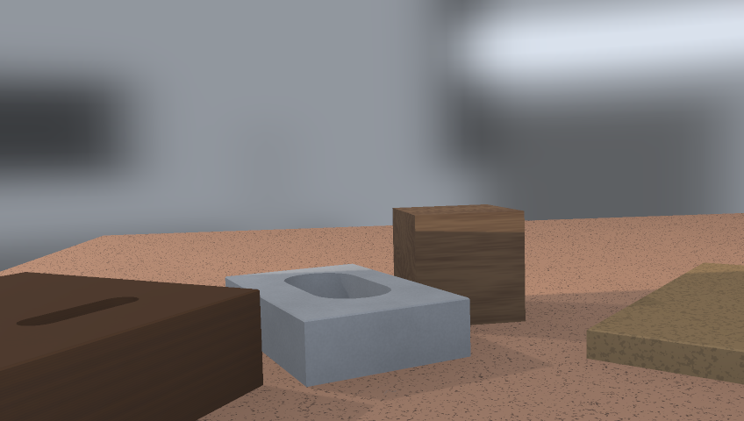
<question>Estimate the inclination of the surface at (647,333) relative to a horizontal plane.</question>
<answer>Approx. 2°.</answer>
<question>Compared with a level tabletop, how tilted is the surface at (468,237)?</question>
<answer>Approx. 90°.</answer>
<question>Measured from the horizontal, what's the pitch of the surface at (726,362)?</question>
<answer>Approx. 90°.</answer>
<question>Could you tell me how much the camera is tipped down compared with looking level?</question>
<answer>Approx. 4°.</answer>
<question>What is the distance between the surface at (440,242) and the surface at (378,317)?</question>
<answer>Approx. 6.7 cm.</answer>
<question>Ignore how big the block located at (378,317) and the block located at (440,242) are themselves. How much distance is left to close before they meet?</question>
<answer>Approx. 0.4 cm.</answer>
